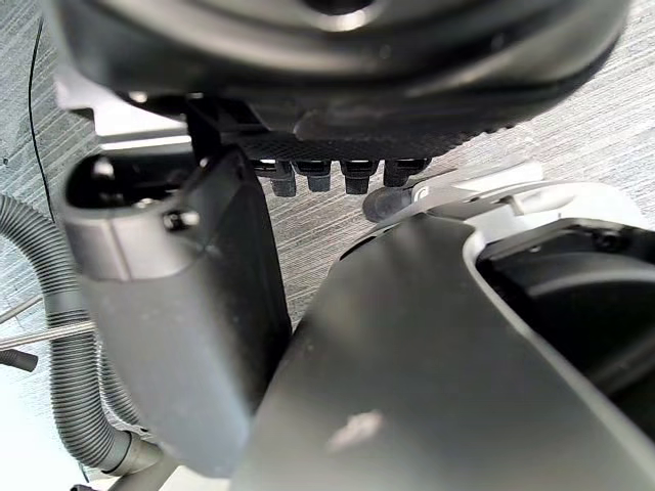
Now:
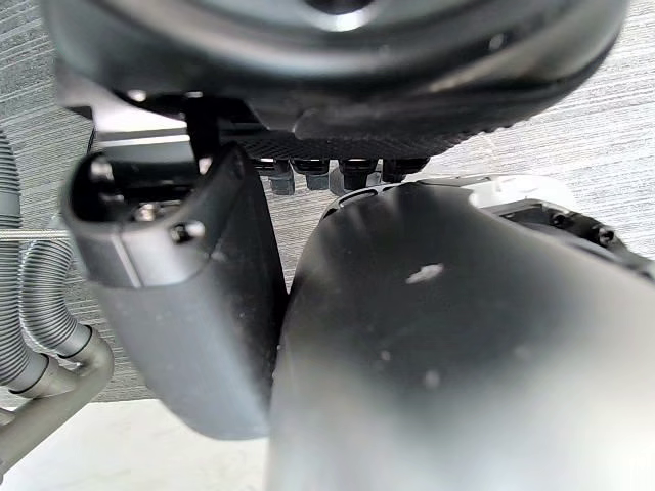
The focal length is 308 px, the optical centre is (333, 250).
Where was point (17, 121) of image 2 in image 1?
hidden
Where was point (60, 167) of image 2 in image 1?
hidden
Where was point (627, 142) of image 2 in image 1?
out of view
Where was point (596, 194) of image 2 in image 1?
out of view
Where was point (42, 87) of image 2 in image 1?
hidden
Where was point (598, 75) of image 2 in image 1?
[631, 30]
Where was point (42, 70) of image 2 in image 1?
hidden
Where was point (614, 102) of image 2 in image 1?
out of view
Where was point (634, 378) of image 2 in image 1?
out of view
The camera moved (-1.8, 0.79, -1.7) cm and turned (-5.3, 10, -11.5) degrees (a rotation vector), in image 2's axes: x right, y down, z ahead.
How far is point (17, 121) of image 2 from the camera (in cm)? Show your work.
Same point in image 1: hidden, so can't triangulate
Depth ≈ 71.2 cm
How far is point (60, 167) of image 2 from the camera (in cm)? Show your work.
Same point in image 1: hidden, so can't triangulate
Depth ≈ 72.8 cm
